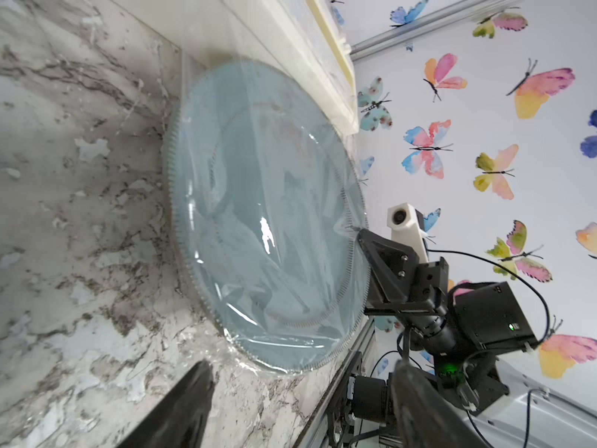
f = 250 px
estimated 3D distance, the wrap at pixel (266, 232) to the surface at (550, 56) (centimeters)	83
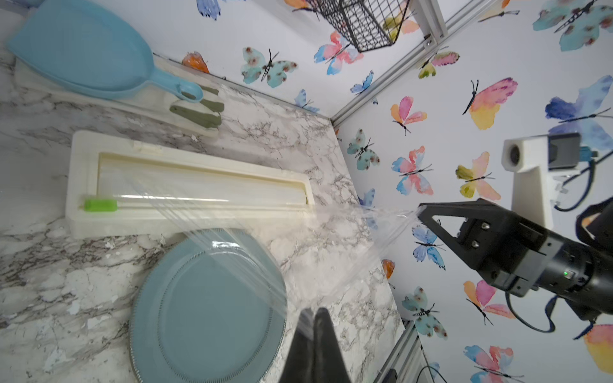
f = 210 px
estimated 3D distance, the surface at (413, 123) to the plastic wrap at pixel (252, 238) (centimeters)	62
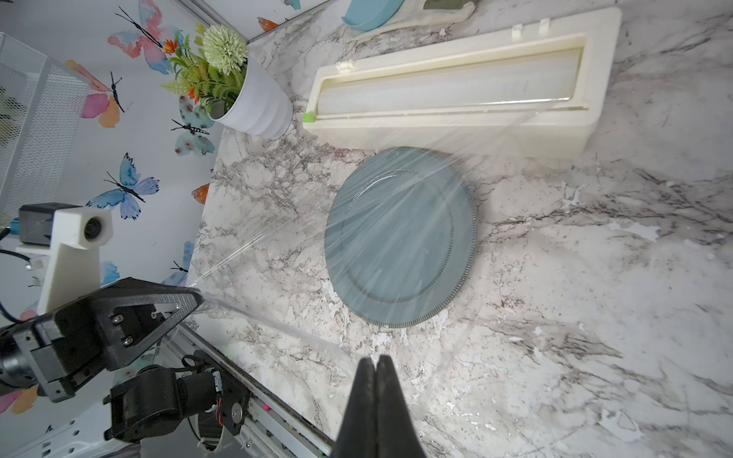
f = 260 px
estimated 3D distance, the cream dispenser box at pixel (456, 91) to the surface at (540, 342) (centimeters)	25
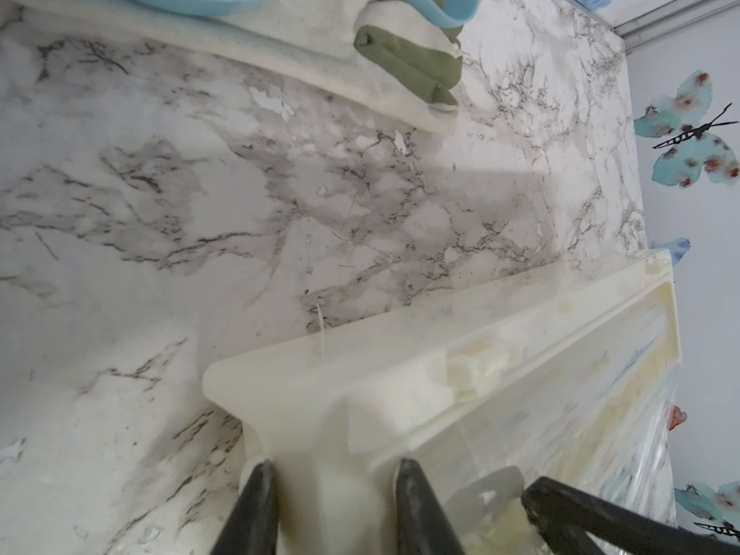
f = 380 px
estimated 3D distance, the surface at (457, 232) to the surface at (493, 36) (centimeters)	16
